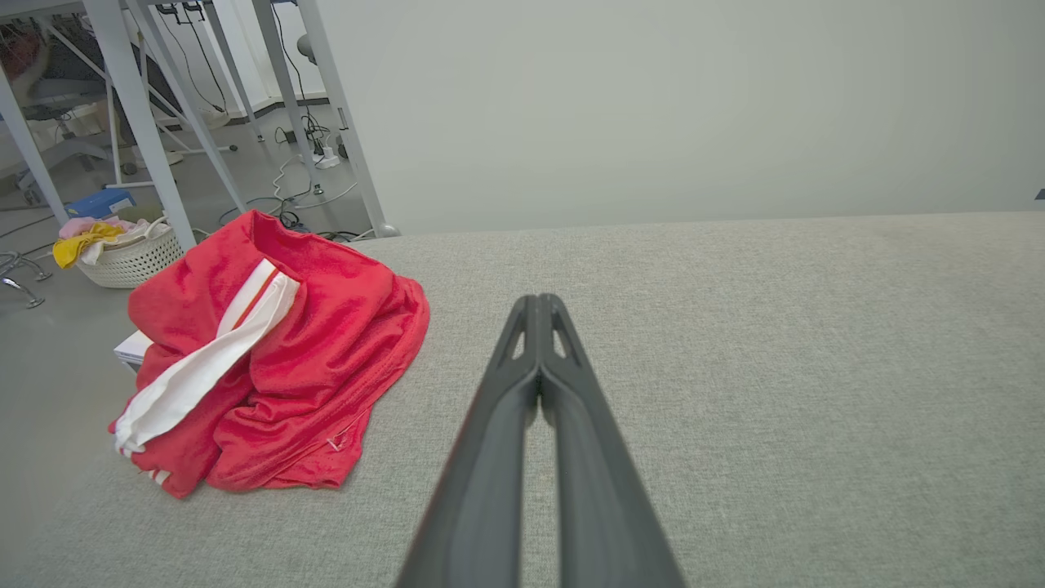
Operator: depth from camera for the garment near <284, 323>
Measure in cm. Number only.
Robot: 26.2
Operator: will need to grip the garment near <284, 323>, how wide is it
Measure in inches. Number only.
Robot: 6.8
